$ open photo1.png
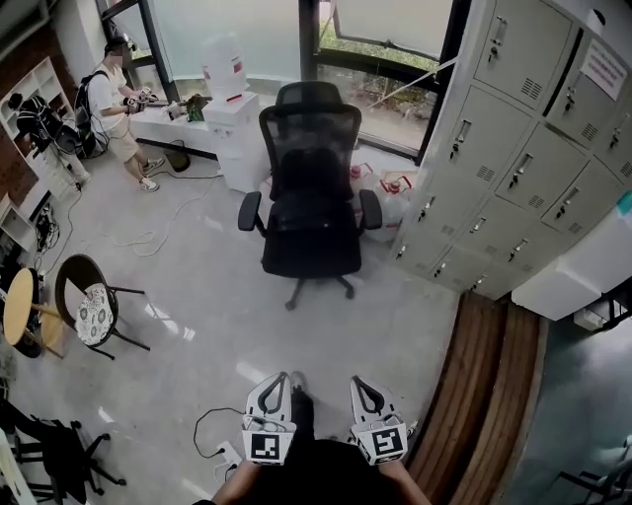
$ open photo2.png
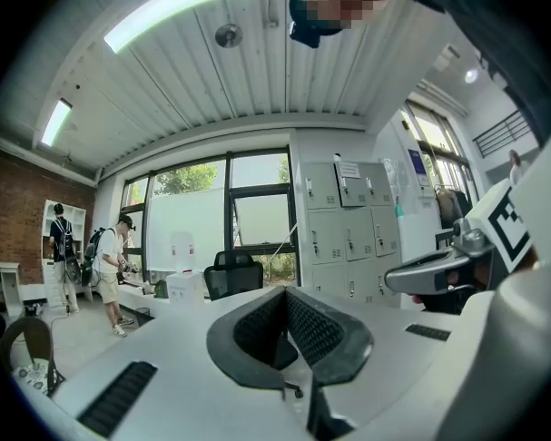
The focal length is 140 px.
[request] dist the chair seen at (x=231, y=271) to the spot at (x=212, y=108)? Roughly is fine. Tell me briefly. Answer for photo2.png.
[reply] Close to 2.0 m.
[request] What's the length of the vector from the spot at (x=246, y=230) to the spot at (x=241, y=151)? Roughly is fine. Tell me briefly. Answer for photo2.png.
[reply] Roughly 1.2 m.
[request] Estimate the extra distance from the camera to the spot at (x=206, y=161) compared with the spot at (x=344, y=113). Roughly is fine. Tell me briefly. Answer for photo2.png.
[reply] Looks like 0.4 m.
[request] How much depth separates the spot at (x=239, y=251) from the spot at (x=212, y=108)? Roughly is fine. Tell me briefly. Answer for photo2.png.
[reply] Roughly 0.2 m farther from the camera.
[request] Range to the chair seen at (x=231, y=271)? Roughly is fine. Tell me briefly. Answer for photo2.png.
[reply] Close to 1.1 m.
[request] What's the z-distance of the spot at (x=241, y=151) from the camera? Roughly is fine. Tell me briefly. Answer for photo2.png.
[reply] Somewhere near 2.0 m.
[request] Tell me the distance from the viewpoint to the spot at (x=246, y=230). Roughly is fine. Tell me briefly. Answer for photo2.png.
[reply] Its depth is about 1.9 m.
